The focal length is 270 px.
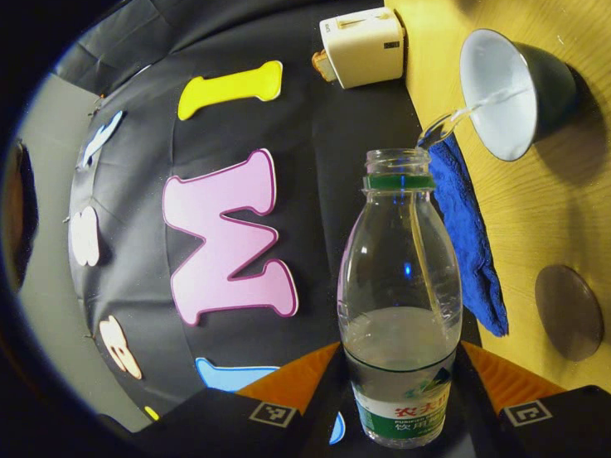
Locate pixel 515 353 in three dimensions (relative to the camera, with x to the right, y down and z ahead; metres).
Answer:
(0.241, 0.186, 0.224)

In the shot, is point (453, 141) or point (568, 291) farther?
point (453, 141)

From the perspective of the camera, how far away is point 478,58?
0.080m

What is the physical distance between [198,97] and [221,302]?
0.581m

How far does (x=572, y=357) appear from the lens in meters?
0.096

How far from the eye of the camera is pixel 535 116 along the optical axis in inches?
2.31

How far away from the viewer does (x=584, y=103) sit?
0.177ft

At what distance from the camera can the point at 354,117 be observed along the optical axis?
0.521m

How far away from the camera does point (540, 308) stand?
0.481ft

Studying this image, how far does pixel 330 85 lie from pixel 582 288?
629 millimetres

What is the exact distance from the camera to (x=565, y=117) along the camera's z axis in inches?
2.32

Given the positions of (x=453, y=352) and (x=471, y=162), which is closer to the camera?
(x=453, y=352)

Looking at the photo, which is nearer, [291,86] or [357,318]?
[357,318]

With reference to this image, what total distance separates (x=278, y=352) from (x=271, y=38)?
0.892m

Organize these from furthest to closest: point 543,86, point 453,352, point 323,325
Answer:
point 323,325 → point 453,352 → point 543,86

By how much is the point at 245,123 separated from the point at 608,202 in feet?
2.070

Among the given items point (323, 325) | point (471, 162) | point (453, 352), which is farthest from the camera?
point (323, 325)

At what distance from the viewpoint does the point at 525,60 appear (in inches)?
1.93

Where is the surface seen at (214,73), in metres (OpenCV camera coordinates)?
(-0.315, -0.483, 0.619)

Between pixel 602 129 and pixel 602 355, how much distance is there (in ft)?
0.486

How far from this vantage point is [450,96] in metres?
0.261

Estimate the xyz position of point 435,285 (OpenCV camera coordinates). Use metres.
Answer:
(0.046, 0.024, 0.088)

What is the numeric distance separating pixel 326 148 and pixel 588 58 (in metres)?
0.497
